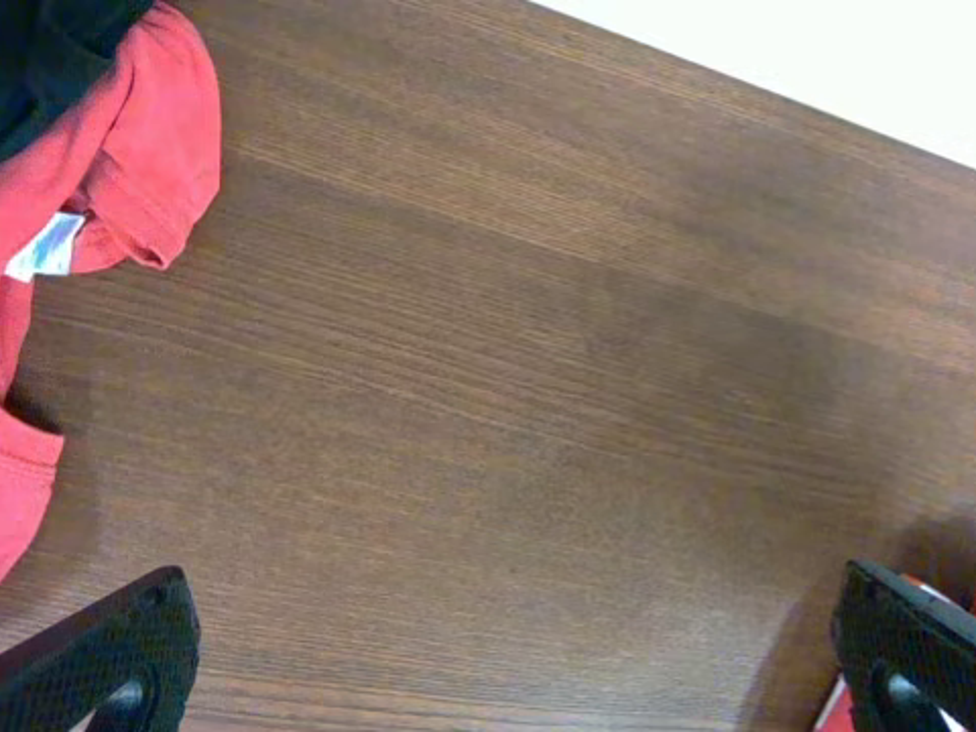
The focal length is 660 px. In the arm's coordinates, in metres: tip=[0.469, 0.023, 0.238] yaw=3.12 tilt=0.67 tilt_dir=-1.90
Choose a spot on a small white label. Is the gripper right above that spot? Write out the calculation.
Small white label: pixel (49, 249)
Spot straight below the gripper: (405, 517)
Error right in the image ≈ -0.169 m
Error up in the image ≈ 0.122 m
Image right, in the arm's axes = (cos(yaw), sin(yaw)) = (cos(3.12), sin(3.12)) = (-1.000, 0.022)
Image up, in the arm's axes = (-sin(yaw), cos(yaw)) = (-0.022, -1.000)
Move = error right × image right + error up × image up = -0.169 × (-1.000, 0.022) + 0.122 × (-0.022, -1.000) = (0.166, -0.126) m
Goal = tip + move = (0.469, 0.023) + (0.166, -0.126) = (0.635, -0.103) m
Length of the move = √(0.166² + (-0.126)²) = 0.208 m
Lined up (within 0.02 m)? 0.208 ≥ 0.02, so no
